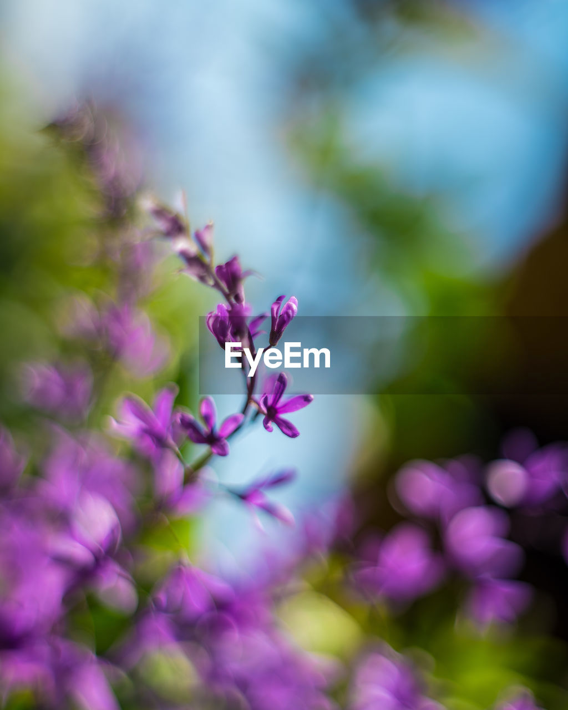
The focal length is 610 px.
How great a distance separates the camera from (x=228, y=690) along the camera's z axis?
32cm

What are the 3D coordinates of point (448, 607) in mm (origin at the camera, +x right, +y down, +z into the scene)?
(112, 172, 414)

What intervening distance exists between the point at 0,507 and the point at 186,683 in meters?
0.15

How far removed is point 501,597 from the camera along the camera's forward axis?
0.35 metres

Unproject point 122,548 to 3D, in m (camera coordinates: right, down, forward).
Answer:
(-0.07, 0.08, 0.26)

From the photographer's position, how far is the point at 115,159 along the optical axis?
283 mm

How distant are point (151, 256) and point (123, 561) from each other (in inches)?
5.9

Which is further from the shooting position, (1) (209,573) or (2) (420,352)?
(2) (420,352)

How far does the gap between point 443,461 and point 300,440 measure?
0.20 m

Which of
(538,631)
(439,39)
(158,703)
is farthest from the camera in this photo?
(439,39)

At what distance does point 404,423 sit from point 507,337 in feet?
0.54

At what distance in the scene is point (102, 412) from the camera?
44 centimetres

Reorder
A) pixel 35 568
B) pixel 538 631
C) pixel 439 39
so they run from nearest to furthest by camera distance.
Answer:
pixel 35 568 → pixel 538 631 → pixel 439 39

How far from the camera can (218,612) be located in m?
0.28

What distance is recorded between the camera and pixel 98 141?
26 centimetres

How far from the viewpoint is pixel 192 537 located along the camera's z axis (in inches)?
18.3

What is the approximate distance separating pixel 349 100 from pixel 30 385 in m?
0.48

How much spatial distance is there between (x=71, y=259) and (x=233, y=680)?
276 mm

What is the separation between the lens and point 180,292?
61 cm

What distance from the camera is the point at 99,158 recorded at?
0.86ft

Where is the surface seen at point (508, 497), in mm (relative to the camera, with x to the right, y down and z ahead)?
(124, 79, 336)

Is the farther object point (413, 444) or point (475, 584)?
point (413, 444)
